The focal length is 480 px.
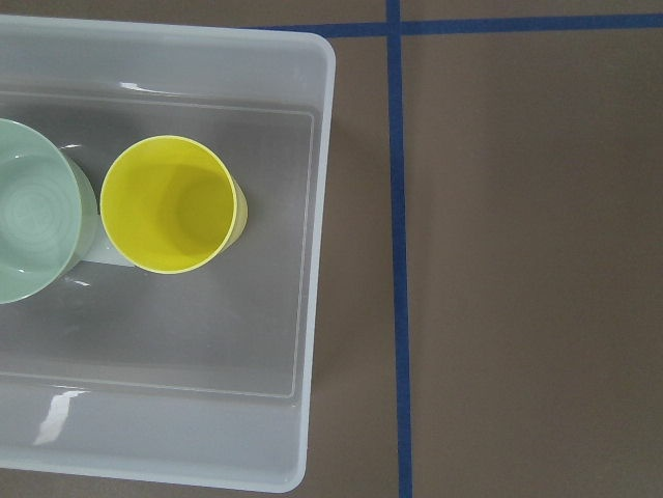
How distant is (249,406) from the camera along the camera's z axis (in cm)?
35.0

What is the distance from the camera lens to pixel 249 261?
13.83 inches

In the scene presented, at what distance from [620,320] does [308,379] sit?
239mm

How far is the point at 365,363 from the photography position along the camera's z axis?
352 mm

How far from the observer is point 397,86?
34.6 cm

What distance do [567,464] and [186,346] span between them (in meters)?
0.291

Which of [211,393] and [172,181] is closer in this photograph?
[172,181]

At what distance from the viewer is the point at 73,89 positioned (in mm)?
349

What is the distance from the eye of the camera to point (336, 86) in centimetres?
34.7

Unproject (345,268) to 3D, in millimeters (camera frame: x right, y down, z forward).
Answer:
(10, 12, 351)

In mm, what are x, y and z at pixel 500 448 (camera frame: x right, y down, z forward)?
(123, 144, 352)

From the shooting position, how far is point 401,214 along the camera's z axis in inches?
13.73

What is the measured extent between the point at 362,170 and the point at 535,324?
16.7 centimetres

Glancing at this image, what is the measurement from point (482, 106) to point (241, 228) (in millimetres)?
192

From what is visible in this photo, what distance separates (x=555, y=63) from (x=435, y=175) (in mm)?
116

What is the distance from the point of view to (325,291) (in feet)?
1.153

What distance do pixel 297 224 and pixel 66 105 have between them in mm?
190

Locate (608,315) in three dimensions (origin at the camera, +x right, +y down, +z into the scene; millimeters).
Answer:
(200, 46, 348)

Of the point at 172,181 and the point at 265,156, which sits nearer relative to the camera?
the point at 172,181

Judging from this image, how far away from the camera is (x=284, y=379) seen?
0.352 meters
